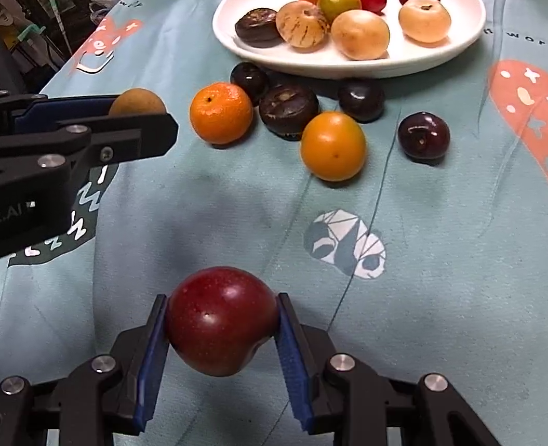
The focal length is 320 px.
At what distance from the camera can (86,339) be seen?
0.581 feet

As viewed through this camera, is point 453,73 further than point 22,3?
No

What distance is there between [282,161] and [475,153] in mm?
127

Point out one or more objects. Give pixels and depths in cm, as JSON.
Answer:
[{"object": "red plum", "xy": [224, 330], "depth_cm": 9.5}]

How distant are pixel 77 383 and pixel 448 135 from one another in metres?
0.20

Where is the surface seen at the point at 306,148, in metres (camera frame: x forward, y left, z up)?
(0.172, -0.018, 0.040)

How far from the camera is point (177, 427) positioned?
139 millimetres

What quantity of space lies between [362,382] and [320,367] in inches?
0.52

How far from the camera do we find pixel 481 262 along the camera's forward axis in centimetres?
14.4

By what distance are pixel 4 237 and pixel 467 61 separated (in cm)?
29.2

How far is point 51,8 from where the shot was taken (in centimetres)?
109.4

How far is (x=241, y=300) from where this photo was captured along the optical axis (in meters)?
0.10

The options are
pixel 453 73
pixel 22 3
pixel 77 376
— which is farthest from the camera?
pixel 22 3

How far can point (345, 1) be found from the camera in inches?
8.35

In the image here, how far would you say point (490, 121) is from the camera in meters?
0.17

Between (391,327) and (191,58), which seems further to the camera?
(191,58)

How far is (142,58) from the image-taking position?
317 millimetres

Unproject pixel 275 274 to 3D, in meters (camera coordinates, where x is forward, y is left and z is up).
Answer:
(0.171, -0.001, -0.027)
